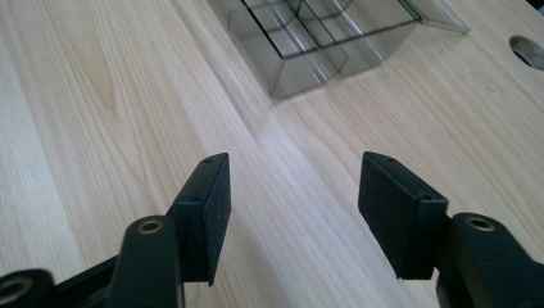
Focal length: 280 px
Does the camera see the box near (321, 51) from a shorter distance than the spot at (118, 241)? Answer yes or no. no
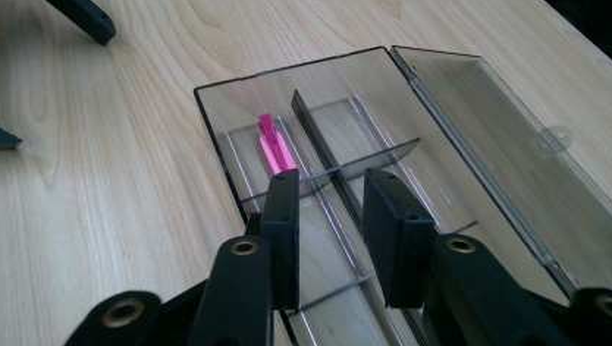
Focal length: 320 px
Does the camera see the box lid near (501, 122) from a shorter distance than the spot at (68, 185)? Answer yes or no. no
